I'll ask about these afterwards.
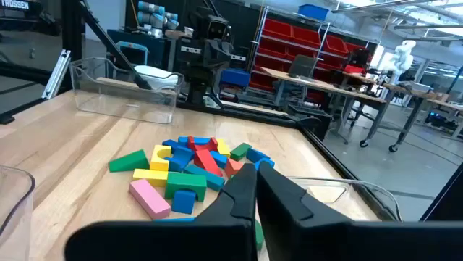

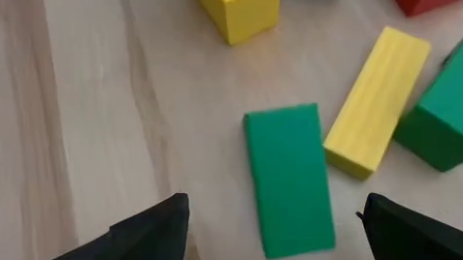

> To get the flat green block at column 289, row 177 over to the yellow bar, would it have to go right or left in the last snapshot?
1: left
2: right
2
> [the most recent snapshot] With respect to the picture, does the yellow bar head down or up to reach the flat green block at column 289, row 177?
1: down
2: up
1
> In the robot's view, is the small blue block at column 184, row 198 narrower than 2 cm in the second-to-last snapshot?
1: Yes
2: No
2
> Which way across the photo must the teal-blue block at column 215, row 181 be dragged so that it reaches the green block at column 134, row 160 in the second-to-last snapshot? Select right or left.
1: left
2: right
1
